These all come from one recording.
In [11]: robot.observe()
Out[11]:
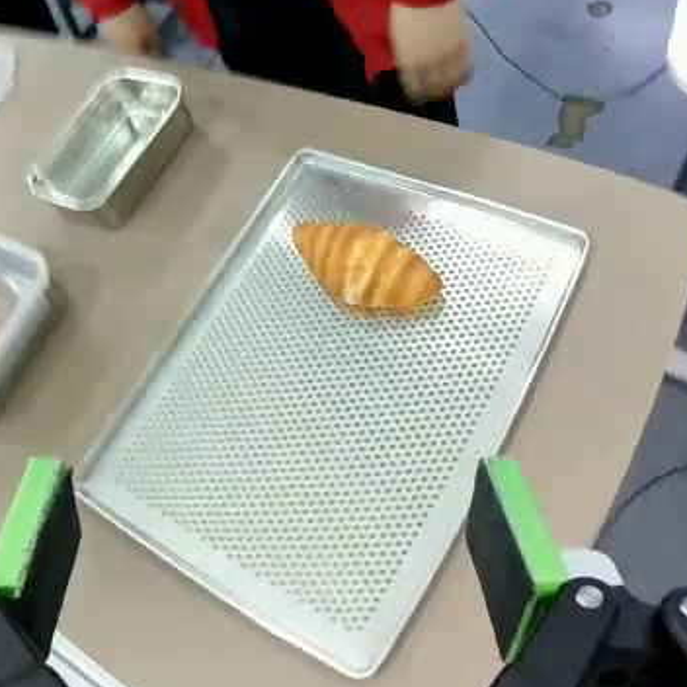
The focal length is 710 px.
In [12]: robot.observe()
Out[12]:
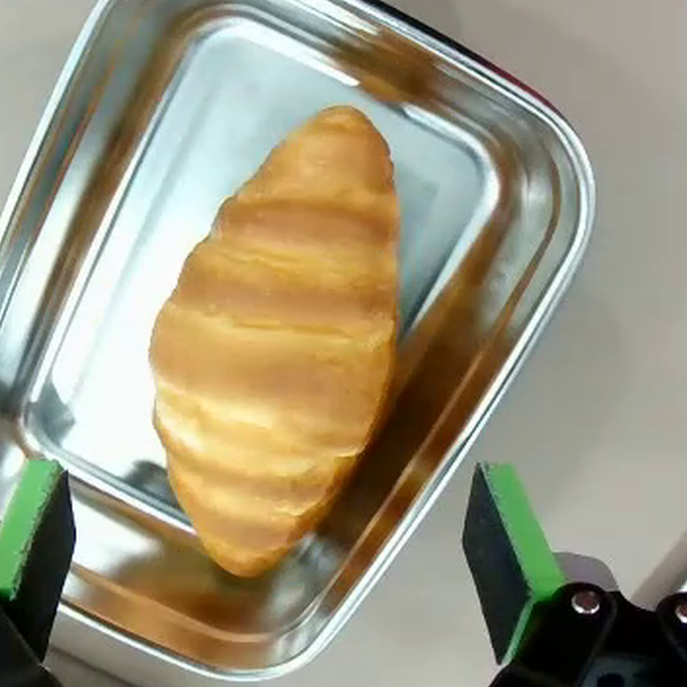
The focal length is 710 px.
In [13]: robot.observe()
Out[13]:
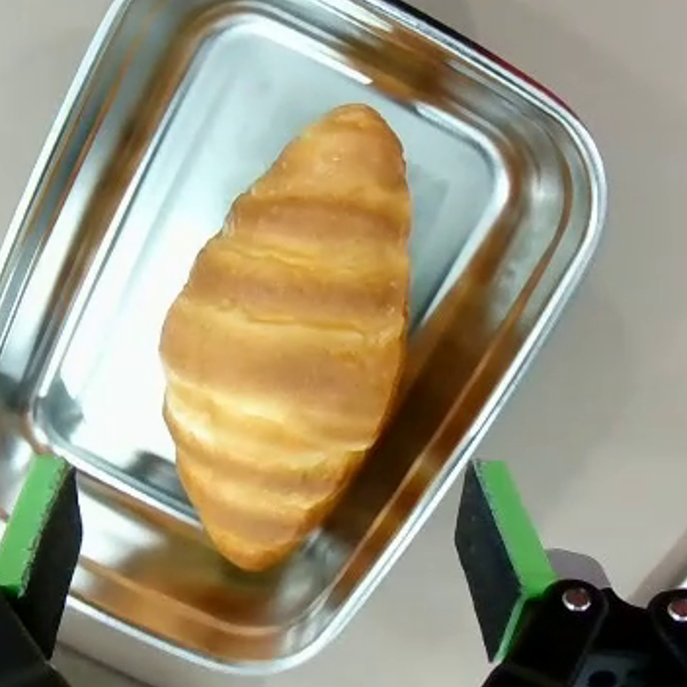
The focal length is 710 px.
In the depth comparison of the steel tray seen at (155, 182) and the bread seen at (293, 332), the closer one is the bread.
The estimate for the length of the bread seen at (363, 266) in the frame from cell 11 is 12.2 centimetres.
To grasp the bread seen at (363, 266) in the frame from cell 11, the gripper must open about 7.3 centimetres.
